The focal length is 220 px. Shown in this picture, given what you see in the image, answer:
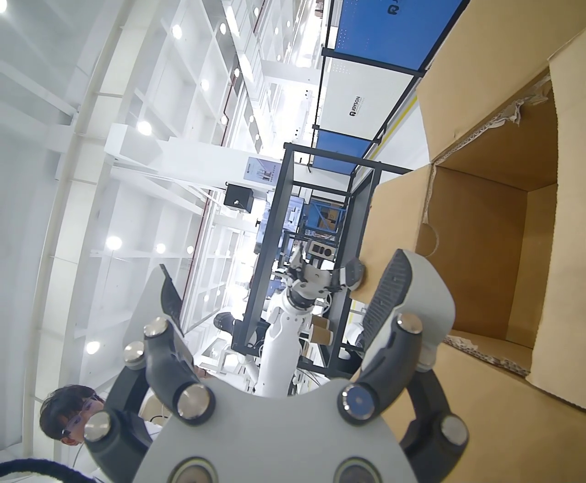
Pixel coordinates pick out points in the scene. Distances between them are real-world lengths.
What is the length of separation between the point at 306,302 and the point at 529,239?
1.224 ft

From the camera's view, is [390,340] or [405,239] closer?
[390,340]

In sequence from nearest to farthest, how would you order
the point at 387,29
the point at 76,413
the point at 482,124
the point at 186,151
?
the point at 482,124, the point at 76,413, the point at 387,29, the point at 186,151

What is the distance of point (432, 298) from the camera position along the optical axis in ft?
0.247

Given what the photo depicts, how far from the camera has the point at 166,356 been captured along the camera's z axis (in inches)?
2.78

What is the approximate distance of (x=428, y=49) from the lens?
1842 mm

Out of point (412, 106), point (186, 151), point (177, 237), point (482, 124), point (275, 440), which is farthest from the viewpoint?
point (177, 237)

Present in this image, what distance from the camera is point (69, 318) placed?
2721 mm

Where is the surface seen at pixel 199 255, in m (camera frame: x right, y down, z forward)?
(-2.033, 0.305, 5.144)

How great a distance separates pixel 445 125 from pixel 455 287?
0.214 meters

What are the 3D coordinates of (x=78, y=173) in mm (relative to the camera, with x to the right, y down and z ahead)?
(-2567, -872, 2587)

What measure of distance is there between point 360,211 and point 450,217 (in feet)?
1.864

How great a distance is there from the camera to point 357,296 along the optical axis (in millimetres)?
401

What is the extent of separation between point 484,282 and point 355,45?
8.731 ft

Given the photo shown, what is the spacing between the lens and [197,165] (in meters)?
3.677

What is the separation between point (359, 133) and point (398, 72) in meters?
1.037

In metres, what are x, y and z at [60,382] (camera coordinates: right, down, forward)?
(-3.040, 1.851, 2.758)

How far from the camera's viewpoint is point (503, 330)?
0.940 feet

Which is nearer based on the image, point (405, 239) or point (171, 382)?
point (171, 382)

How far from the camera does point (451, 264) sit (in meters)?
0.301

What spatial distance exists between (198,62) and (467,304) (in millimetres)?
5186

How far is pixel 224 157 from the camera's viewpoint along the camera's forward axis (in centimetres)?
366.7

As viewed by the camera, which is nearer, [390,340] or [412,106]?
[390,340]
